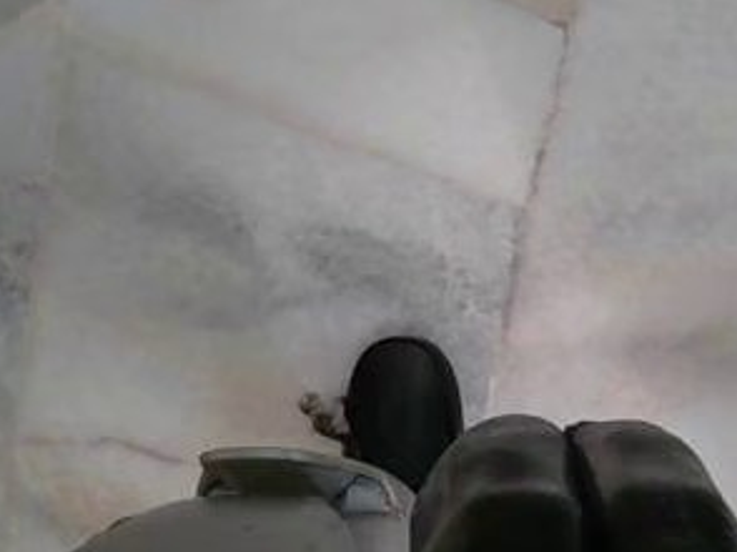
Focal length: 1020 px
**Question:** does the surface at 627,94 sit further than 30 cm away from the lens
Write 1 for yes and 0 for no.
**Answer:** 1

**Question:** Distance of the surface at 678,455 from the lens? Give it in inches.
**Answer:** 3.2 in.

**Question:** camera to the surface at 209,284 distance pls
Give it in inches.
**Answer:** 25.3 in.

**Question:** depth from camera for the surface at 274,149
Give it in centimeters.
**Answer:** 64.4 cm.

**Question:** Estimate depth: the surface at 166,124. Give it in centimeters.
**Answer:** 64.9 cm.

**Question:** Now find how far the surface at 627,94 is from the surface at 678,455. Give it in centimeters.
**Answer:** 58.4 cm.

